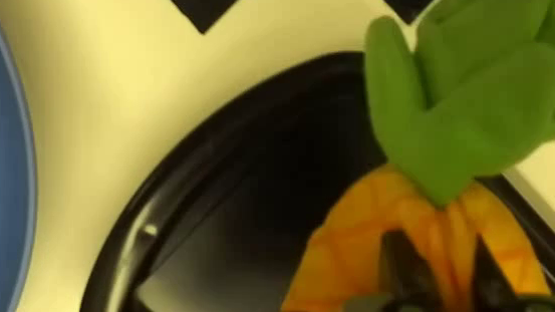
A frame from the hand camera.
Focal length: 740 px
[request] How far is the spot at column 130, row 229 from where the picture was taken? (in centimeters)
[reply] 25.0 cm.
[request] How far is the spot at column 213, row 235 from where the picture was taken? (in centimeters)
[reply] 27.0 cm.
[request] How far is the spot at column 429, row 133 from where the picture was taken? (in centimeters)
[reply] 16.8 cm.
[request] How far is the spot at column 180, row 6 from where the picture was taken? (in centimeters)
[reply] 27.0 cm.
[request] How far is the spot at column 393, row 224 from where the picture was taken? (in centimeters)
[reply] 17.0 cm.
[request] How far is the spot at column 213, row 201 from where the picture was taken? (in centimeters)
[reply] 26.1 cm.
